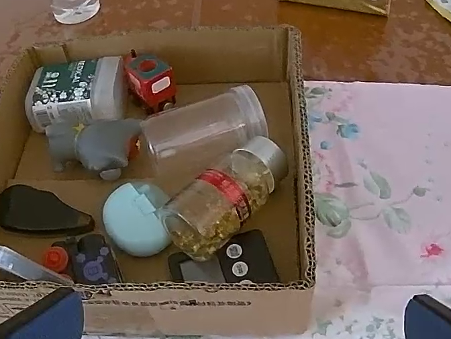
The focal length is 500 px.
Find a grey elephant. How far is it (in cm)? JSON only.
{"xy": [95, 146], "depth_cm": 36.2}
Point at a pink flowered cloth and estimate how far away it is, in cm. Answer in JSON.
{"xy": [411, 176], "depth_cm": 40.2}
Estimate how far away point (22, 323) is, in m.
0.100
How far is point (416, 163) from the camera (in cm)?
41.1
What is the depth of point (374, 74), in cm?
48.3
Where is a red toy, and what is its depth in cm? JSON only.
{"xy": [149, 82], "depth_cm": 39.7}
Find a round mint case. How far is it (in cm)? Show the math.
Location: (135, 220)
Edge pixels: (133, 182), (138, 256)
Span in pixels = √((138 − 133)² + (256 − 182)²) = 74 px
Physical span ≈ 5.4 cm
Depth = focal length × physical span ÷ span in pixels = 500 × 5.4 ÷ 74 = 36.5 cm
